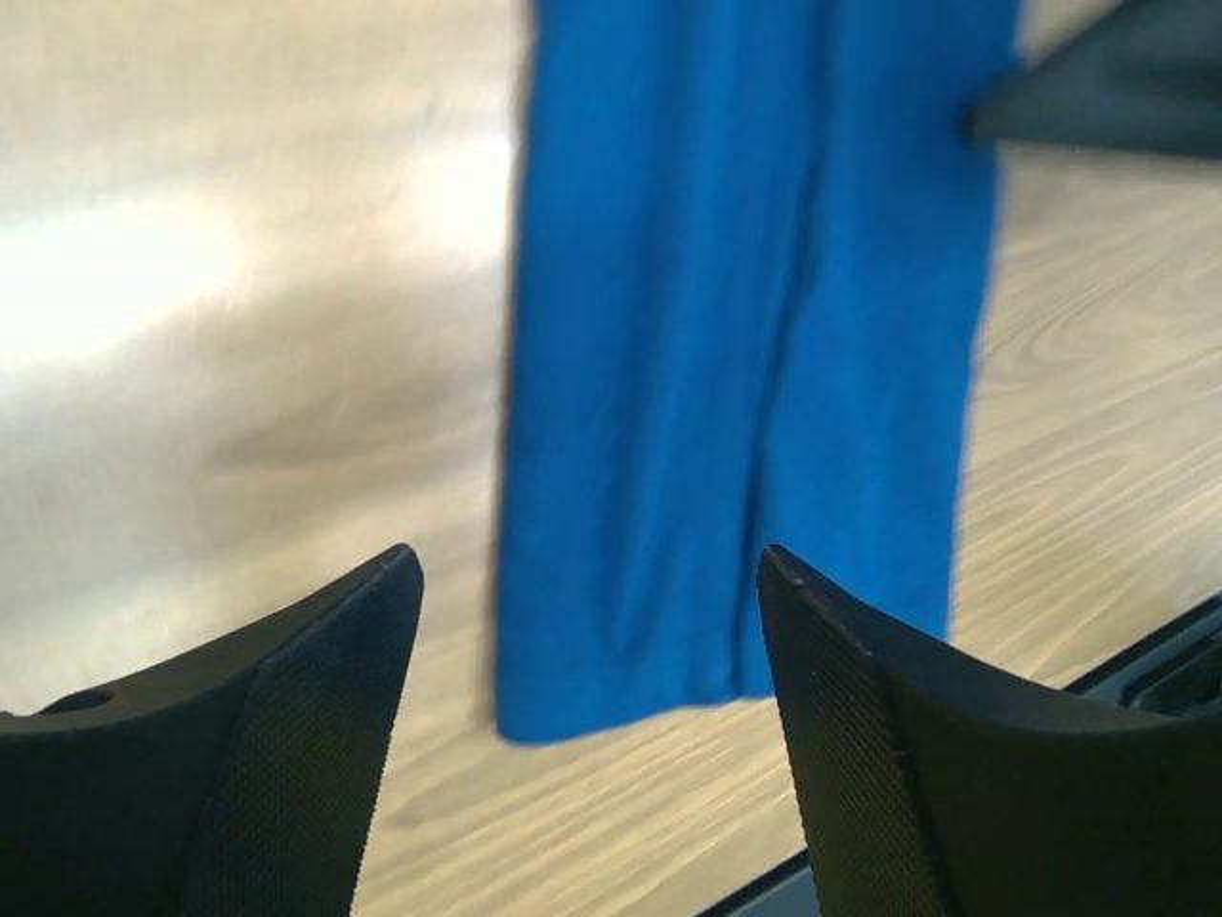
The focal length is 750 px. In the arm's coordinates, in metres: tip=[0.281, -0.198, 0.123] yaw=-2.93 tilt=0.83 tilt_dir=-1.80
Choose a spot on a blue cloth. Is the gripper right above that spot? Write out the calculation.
Blue cloth: pixel (757, 205)
Spot straight below the gripper: (462, 482)
Offset right in the picture ≈ 0.106 m
Offset up in the picture ≈ 0.094 m
Picture right, in the arm's axes = (cos(yaw), sin(yaw)) = (cos(-2.93), sin(-2.93)) = (-0.978, -0.210)
Picture up, in the arm's axes = (-sin(yaw), cos(yaw)) = (0.210, -0.978)
Move = offset right × picture right + offset up × picture up = 0.106 × (-0.978, -0.210) + 0.094 × (0.210, -0.978) = (-0.084, -0.114) m
Goal = tip + move = (0.281, -0.198) + (-0.084, -0.114) = (0.197, -0.312) m
Length of the move = √((-0.084)² + (-0.114)²) = 0.142 m
Lined up (within 0.02 m)? 0.142 ≥ 0.02, so no
